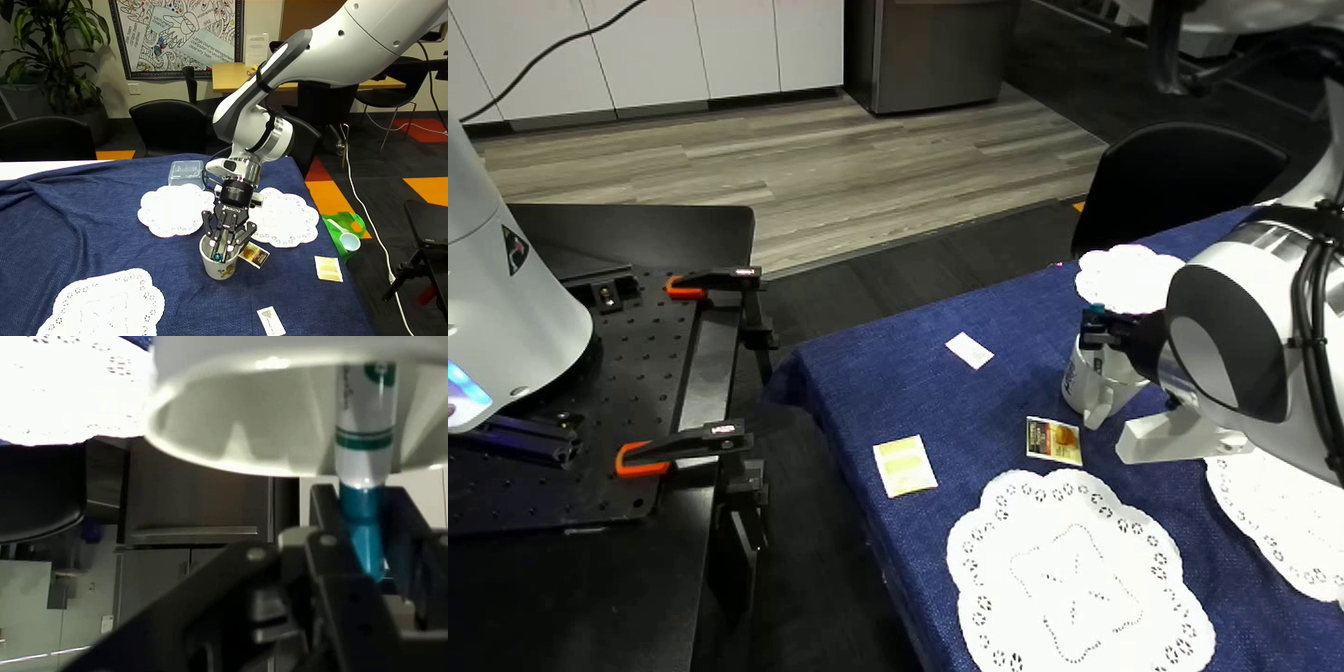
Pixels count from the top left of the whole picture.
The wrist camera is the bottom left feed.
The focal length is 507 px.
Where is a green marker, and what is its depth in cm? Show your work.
Pixel: (364, 472)
Edge pixels: (336, 470), (389, 473)
Apparent size = √((389 − 336)² + (473 − 470)²) = 53 px
True size ≈ 1.5 cm
Depth = focal length × true size ÷ apparent size = 507 × 1.5 ÷ 53 = 14.3 cm
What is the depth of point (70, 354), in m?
0.28
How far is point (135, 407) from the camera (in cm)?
36.3
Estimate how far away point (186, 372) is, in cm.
9.1
